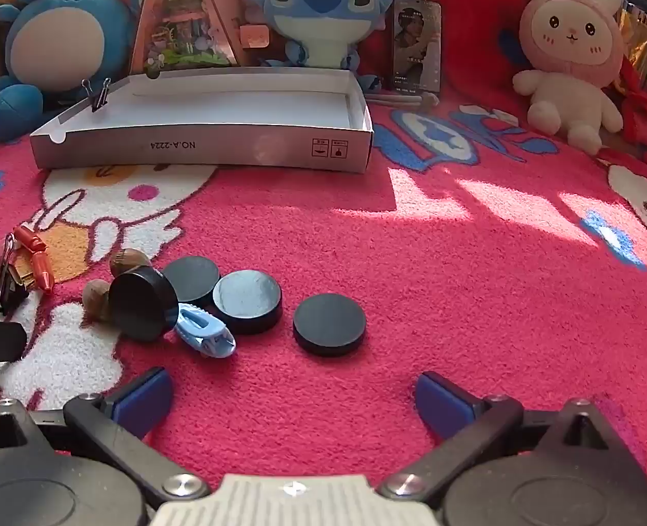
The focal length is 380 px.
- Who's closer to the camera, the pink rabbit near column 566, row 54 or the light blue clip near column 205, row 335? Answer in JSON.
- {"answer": "light blue clip"}
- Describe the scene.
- A two-jawed gripper points at a bright pink, fuzzy blanket with cartoon designs. Several black discs, a light blue clip and other small items lie on the left and middle, with a shallow white box behind them. Plush toys and packages line the back.
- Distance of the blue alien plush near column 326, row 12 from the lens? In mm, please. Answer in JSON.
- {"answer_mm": 393}
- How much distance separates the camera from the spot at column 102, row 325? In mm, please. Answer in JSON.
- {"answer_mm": 160}
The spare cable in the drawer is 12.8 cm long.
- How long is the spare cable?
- 12.8 cm
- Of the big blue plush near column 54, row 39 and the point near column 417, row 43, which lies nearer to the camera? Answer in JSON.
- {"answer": "big blue plush"}
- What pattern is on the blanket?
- It has cartoon characters and blue flower-like shapes on pink.
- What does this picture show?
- A gripper faces black discs, small items and an open white box on a pink blanket, with plush toys behind.
